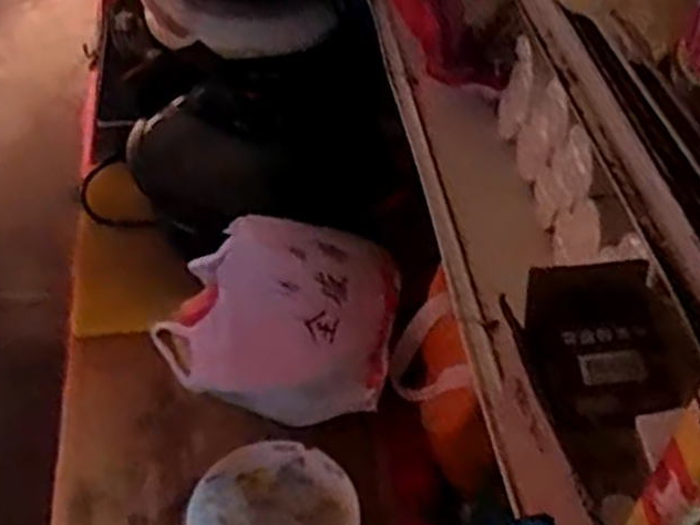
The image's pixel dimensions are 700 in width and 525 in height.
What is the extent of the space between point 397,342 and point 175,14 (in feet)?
2.167

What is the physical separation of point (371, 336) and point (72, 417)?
370 mm

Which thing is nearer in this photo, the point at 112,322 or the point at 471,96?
the point at 471,96

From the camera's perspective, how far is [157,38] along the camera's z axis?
55.56 inches

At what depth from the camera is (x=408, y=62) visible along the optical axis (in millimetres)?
1119

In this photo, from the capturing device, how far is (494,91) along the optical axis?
1.041 m

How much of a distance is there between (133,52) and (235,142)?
1.212 feet

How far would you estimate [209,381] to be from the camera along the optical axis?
98.6cm

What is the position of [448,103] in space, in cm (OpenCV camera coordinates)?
(12.0, -19.4, 107.3)

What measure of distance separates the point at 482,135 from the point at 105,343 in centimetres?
56.5

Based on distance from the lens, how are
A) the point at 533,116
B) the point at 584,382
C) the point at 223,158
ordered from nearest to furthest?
1. the point at 584,382
2. the point at 533,116
3. the point at 223,158

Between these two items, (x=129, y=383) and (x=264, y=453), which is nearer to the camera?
(x=264, y=453)

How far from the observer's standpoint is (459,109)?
1.066m

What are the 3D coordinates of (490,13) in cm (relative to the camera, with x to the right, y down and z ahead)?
(15.2, -27.0, 95.3)

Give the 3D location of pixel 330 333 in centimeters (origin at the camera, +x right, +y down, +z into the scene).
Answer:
(-2.2, 8.1, 99.6)

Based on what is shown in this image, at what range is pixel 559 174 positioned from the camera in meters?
0.860

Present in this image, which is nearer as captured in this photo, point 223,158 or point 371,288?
point 371,288

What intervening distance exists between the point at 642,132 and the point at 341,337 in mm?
578

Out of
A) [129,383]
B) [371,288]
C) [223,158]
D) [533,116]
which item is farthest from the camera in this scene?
[223,158]

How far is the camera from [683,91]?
1.489 ft

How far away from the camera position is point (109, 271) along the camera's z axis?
4.414 ft

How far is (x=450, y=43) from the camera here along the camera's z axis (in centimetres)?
96.6

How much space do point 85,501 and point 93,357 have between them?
0.239 m
